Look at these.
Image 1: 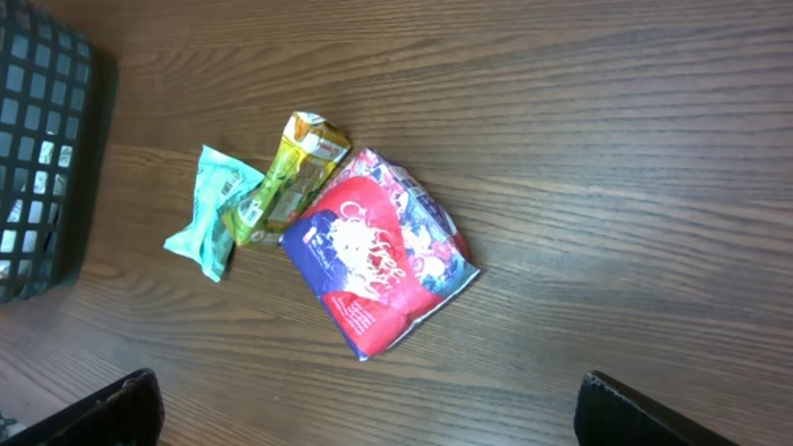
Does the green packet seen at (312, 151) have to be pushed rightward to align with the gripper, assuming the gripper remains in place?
Yes

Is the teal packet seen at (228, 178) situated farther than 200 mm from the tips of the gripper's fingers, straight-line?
Yes

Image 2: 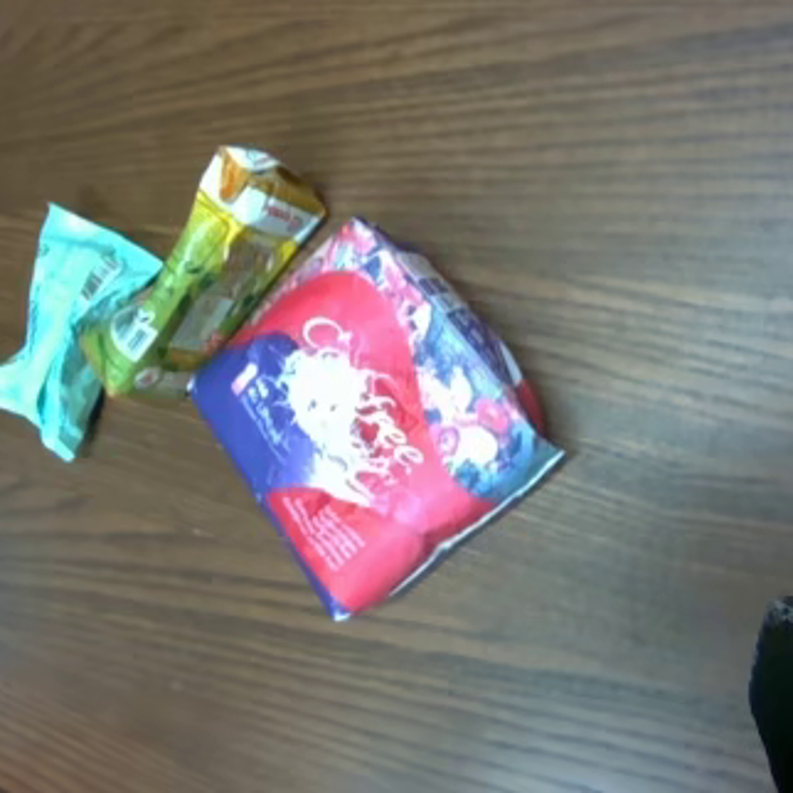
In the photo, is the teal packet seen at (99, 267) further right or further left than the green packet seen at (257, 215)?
Left

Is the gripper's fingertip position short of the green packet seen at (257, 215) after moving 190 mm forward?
Yes

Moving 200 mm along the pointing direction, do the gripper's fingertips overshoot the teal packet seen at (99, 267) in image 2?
No

